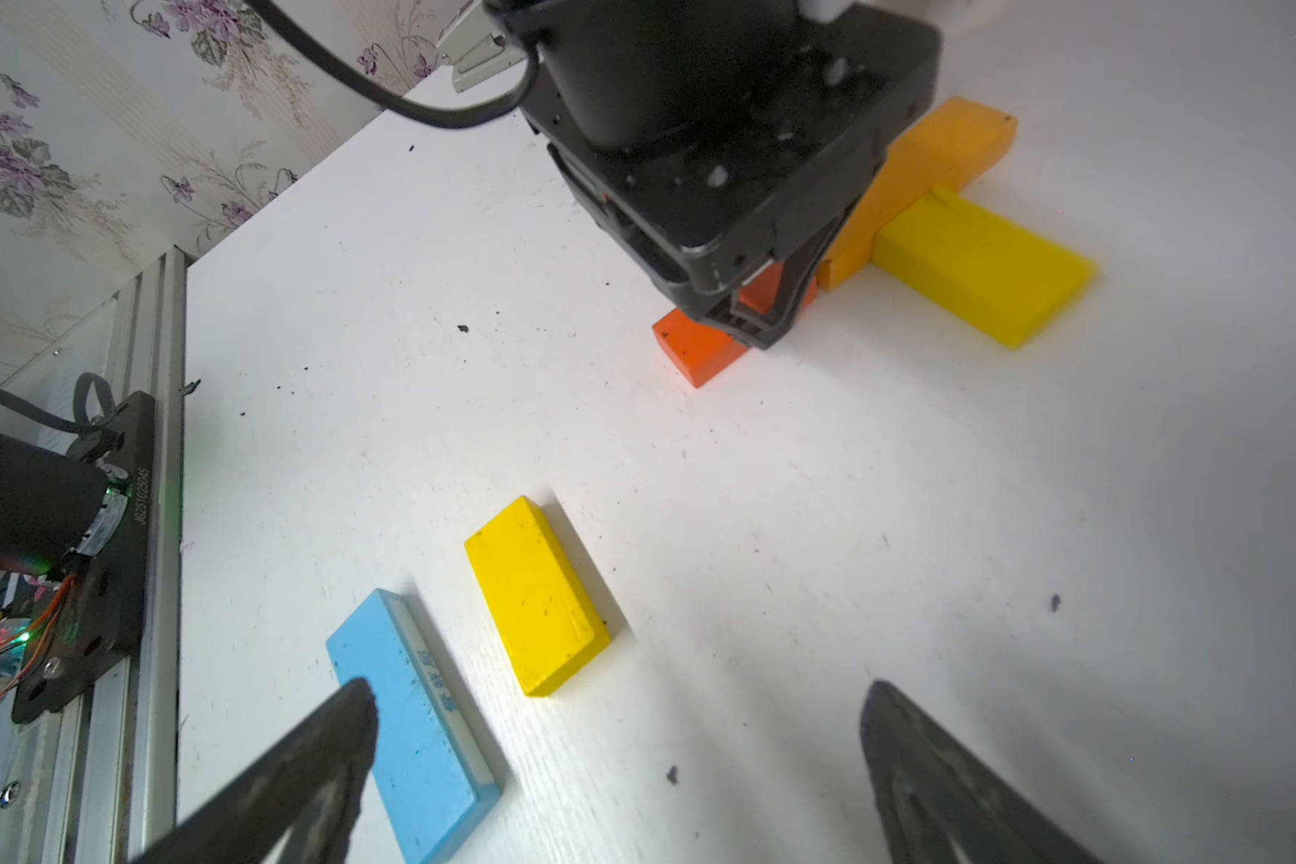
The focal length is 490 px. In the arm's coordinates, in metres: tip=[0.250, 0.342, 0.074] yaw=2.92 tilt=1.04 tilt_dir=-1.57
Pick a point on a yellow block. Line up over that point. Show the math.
Yellow block: at (548, 621)
Spot straight below the gripper: (683, 720)
Offset right in the picture ≈ -0.041 m
Offset up in the picture ≈ 0.027 m
Picture right, in the arm's axes = (cos(yaw), sin(yaw)) = (cos(2.92), sin(2.92)) = (-0.976, 0.220)
Picture up, in the arm's axes = (-sin(yaw), cos(yaw)) = (-0.220, -0.976)
Move = offset right × picture right + offset up × picture up = -0.041 × (-0.976, 0.220) + 0.027 × (-0.220, -0.976) = (0.034, -0.035) m
Target = tip + move = (0.250, 0.342) + (0.034, -0.035) = (0.284, 0.307) m
Distance to move = √(0.034² + (-0.035)²) = 0.049 m
Already lined up (within 0.02 m)? 0.049 ≥ 0.02, so no
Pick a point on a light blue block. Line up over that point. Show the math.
Light blue block: at (432, 774)
Spot straight below the gripper: (683, 720)
Offset right in the picture ≈ -0.080 m
Offset up in the picture ≈ -0.015 m
Picture right, in the arm's axes = (cos(yaw), sin(yaw)) = (cos(2.92), sin(2.92)) = (-0.976, 0.220)
Picture up, in the arm's axes = (-sin(yaw), cos(yaw)) = (-0.220, -0.976)
Move = offset right × picture right + offset up × picture up = -0.080 × (-0.976, 0.220) + (-0.015) × (-0.220, -0.976) = (0.081, -0.003) m
Target = tip + move = (0.250, 0.342) + (0.081, -0.003) = (0.331, 0.339) m
Distance to move = √(0.081² + (-0.003)²) = 0.081 m
Already lined up (within 0.02 m)? 0.081 ≥ 0.02, so no
